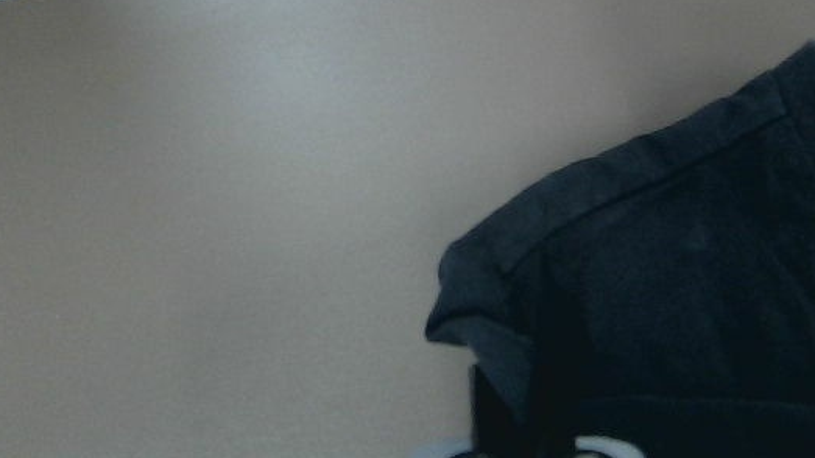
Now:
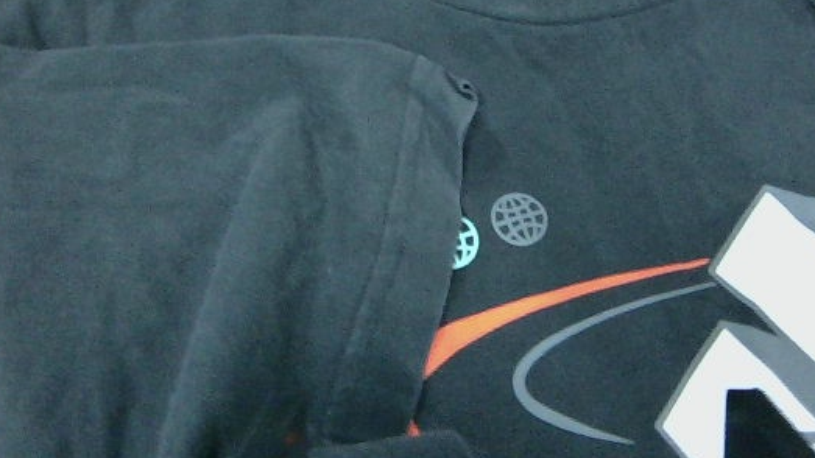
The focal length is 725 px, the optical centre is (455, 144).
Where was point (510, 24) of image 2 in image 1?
out of view
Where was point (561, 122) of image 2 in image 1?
out of view
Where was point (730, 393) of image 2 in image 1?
out of view
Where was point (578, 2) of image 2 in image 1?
out of view
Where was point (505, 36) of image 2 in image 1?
out of view
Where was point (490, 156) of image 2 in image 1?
out of view
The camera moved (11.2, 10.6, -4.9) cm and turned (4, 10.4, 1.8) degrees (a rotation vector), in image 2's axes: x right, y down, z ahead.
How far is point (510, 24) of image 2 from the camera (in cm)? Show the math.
In image 1: out of view, so can't triangulate
Depth ≈ 28.3 cm
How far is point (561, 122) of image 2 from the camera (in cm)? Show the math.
In image 1: out of view, so can't triangulate
Depth ≈ 26.8 cm
